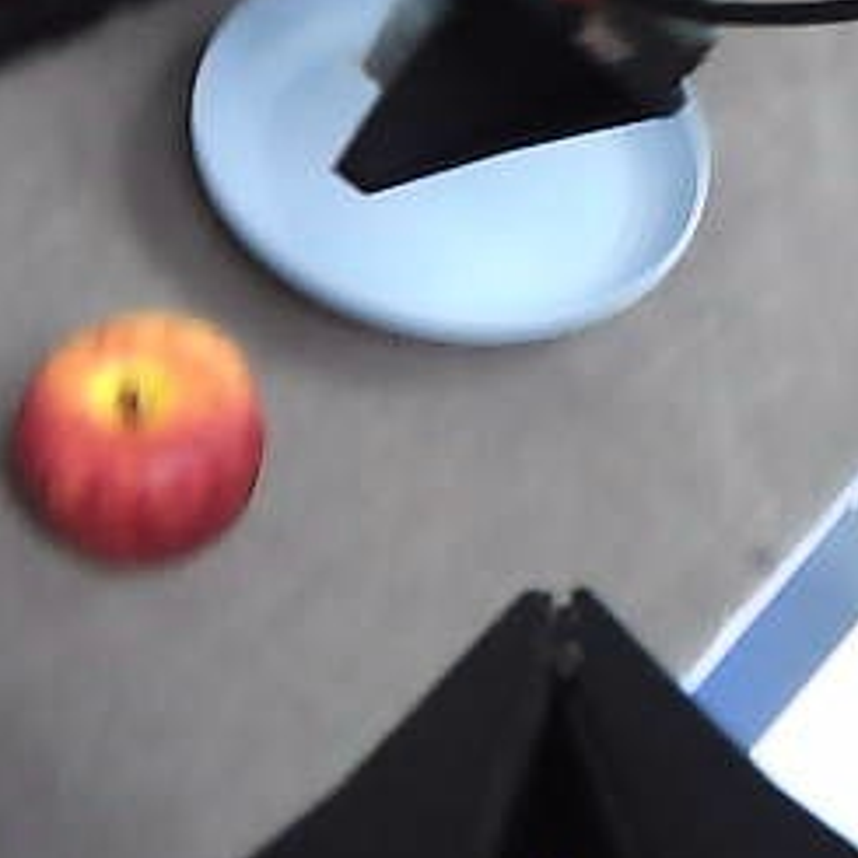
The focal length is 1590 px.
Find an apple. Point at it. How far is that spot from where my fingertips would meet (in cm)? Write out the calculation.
Where the fingertips would meet: at (554, 641), depth: about 13.3 cm
Apple: at (138, 436), depth: about 49.2 cm
Ahead = object depth - fingertip depth = 49.2 - 13.3 = 35.9 cm
Right of the fingertips: about -12.9 cm
Down from the fingertips: about 0.9 cm
Distance = sqrt(ahead^2 + right^2 + down^2) = sqrt(35.9^2 + (-12.9)^2 + 0.9^2) = 38.2 cm
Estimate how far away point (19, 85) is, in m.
0.60
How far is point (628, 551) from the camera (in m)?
0.54
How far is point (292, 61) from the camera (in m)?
0.63
